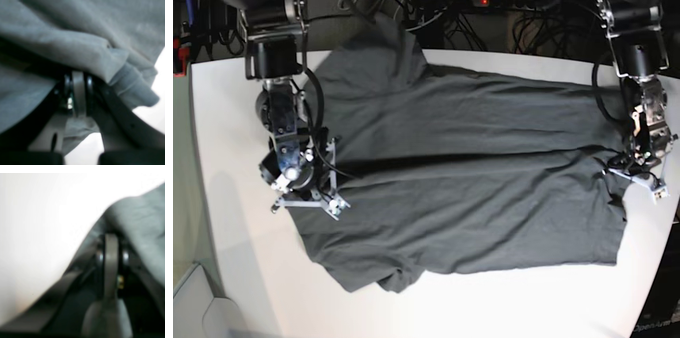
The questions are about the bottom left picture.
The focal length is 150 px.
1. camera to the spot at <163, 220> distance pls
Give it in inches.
Its depth is about 4.4 in.
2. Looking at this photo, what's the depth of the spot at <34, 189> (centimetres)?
It's about 14.5 cm away.
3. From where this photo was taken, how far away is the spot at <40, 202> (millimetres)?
142 mm.
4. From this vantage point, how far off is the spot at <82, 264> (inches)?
Close to 3.6 in.
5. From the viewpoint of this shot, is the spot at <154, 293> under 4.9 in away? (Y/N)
Y
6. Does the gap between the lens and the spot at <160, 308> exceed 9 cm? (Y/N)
N
